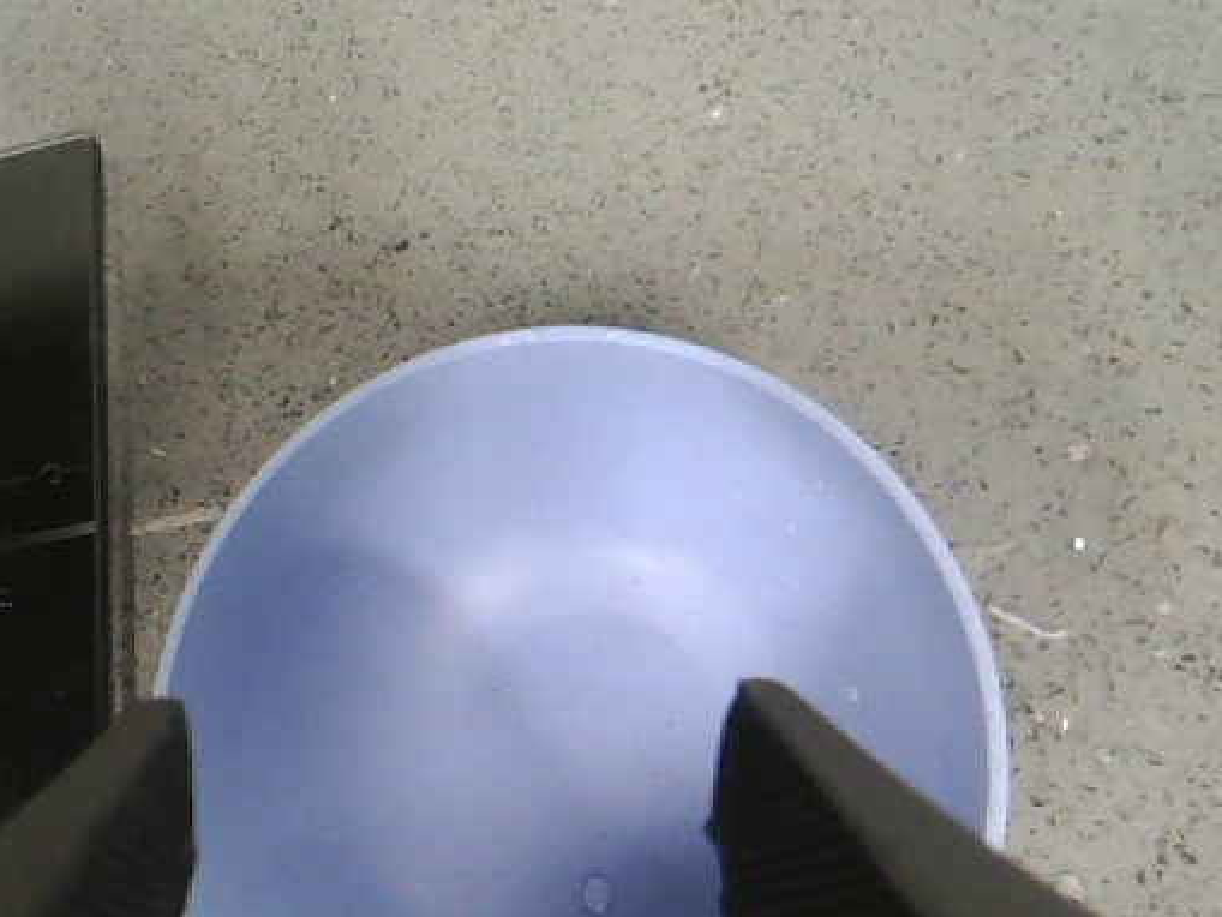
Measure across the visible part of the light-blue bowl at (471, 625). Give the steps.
Actual size ≈ 14.9 cm
Opposite edges: (164, 692), (997, 692)
Size in the image = 997 - 164 = 833 px
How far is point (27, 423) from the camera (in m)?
0.334
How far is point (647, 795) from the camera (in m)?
0.261
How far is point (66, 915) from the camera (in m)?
0.080
